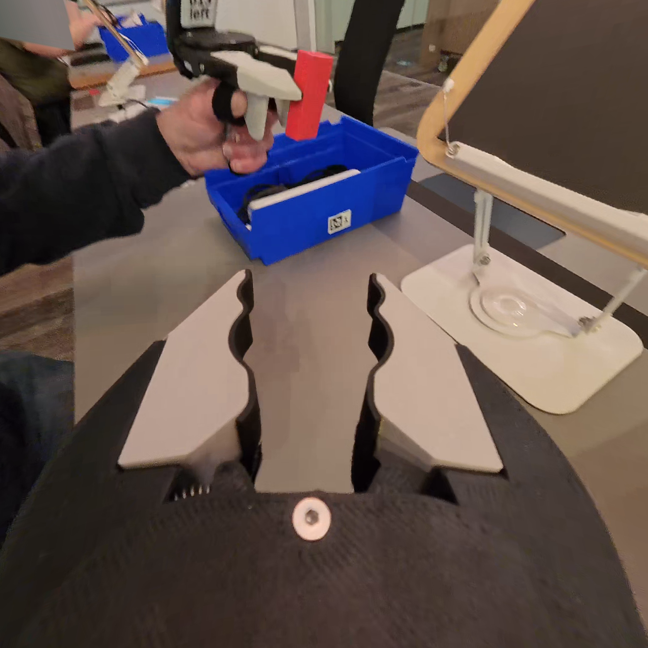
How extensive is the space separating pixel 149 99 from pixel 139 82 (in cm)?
33.1

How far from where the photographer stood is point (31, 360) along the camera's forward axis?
0.396 metres

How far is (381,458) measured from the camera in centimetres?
7.7

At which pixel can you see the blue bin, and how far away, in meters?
[311,191], 0.402 meters

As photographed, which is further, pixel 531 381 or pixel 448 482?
pixel 531 381

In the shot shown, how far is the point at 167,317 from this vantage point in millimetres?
412

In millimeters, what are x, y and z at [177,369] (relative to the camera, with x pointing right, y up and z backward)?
(-39, -12, -81)

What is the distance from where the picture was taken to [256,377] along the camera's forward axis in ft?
1.148

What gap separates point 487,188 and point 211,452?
0.319 m

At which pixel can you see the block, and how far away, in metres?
(309, 95), 0.242 metres

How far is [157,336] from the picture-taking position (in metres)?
0.392

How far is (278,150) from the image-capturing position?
0.543 meters

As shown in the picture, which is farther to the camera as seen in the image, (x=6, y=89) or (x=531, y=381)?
(x=6, y=89)

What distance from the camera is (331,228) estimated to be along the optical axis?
0.481 meters

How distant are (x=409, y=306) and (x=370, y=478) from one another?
8.73 inches

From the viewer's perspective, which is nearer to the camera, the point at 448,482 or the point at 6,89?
the point at 448,482

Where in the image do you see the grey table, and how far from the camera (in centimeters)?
(163, 279), 45.9 centimeters

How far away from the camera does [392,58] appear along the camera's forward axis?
3809 millimetres

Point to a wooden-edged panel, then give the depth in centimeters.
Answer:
(542, 68), 25.8 centimeters

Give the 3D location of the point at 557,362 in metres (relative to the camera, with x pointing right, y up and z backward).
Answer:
(0.245, -0.038, -0.344)

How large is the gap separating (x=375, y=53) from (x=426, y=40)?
3.448 meters
